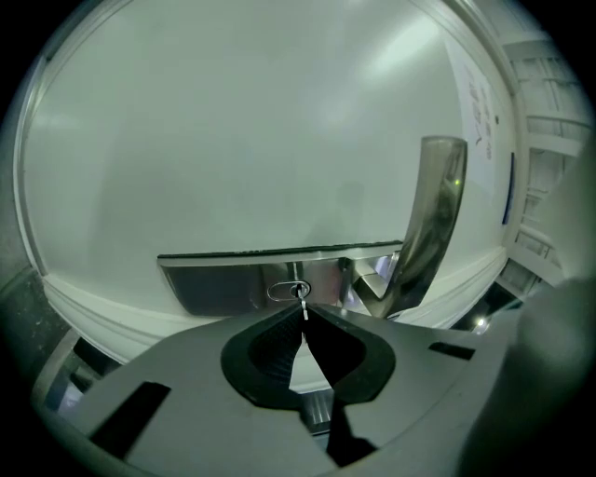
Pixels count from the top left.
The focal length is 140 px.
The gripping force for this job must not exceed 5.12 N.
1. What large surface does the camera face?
The camera faces a smooth white door panel.
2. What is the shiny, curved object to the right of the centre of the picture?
It is a metal handle.
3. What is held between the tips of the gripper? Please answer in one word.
Key
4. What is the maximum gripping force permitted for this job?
5.12 N
5. Would you say the steel lock plate at x=223, y=279 lies more than 200 millimeters from where the camera is?
no
